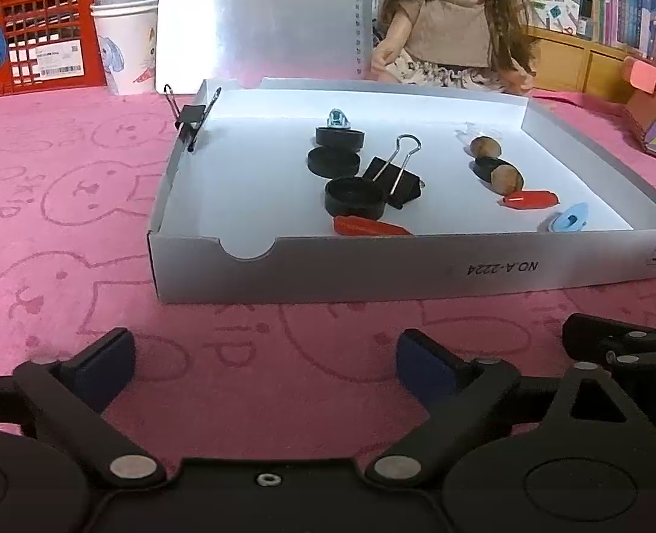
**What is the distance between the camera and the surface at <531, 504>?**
Approximately 5.2 centimeters.

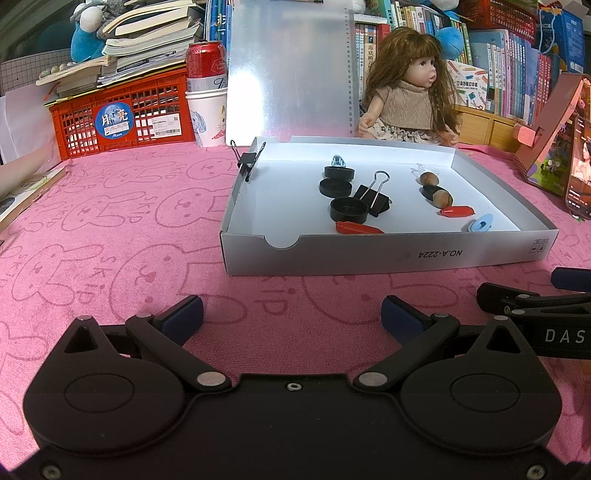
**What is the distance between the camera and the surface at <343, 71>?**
Approximately 41.3 centimeters.

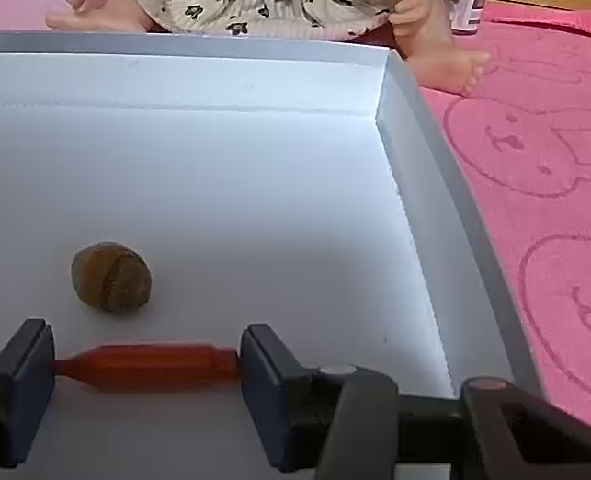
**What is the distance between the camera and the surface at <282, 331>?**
Approximately 18.8 centimeters.

